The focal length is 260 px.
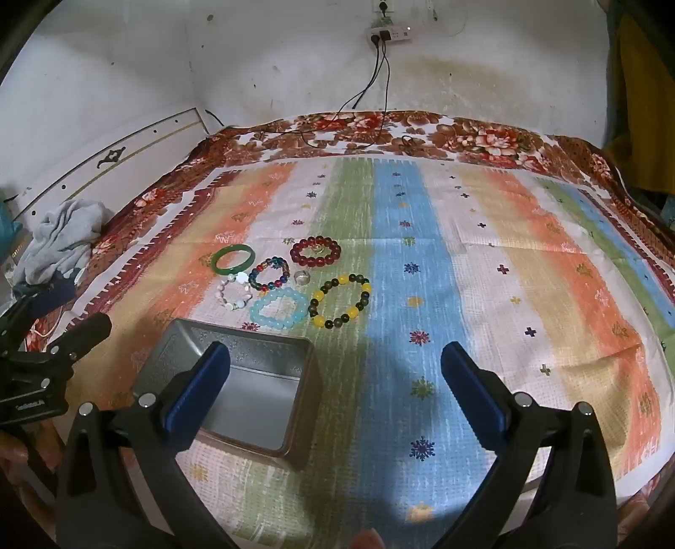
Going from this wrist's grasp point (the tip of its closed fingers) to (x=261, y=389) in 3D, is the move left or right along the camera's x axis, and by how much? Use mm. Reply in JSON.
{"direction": "left", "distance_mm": 74}

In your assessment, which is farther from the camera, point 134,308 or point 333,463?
point 134,308

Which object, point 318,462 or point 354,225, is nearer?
point 318,462

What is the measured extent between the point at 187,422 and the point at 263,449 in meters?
0.088

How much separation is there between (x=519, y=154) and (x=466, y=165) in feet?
1.015

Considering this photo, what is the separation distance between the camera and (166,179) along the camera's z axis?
2.486 ft

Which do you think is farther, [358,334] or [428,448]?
[358,334]

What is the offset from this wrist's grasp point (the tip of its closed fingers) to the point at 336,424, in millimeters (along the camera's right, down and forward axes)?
(-2, 94, 69)

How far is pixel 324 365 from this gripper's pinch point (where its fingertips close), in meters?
0.132

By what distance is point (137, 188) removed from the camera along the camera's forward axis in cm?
73.0

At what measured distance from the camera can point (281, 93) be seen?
96.9 centimetres

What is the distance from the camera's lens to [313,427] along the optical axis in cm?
19.5

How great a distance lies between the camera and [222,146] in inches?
36.07

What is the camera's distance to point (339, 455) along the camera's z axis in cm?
17.6

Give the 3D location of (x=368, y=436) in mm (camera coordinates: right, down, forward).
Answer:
(26, 137, 187)

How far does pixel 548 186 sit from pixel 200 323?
2.950ft

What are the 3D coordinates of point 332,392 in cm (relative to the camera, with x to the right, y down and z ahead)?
(-0.5, 11.0, 22.4)

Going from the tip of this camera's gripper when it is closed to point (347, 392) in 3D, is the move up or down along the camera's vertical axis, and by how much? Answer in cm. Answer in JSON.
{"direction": "down", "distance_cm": 7.4}

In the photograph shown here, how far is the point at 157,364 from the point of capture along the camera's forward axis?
18.0 cm

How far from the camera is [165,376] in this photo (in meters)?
0.188

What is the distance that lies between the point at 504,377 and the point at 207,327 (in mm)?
290

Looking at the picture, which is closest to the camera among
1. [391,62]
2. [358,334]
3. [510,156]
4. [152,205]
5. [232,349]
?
[232,349]

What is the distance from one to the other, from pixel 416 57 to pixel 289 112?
0.630 metres

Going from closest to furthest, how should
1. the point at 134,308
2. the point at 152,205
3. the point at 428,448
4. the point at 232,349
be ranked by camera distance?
the point at 428,448 < the point at 232,349 < the point at 134,308 < the point at 152,205

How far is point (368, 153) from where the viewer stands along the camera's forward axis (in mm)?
728

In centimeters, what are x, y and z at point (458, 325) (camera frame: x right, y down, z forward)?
(13.6, 5.8, 26.5)

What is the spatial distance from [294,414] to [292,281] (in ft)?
0.714
